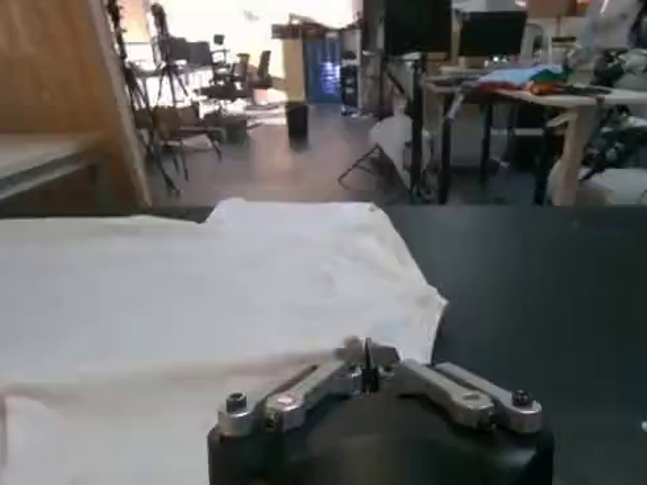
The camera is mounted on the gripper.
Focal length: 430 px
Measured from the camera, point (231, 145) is 496 centimeters away.
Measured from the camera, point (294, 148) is 465 centimeters away.
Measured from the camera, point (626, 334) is 27 centimeters away.
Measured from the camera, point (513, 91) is 155 centimeters away.
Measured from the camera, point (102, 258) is 43 centimeters away.
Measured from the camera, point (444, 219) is 47 centimeters away.
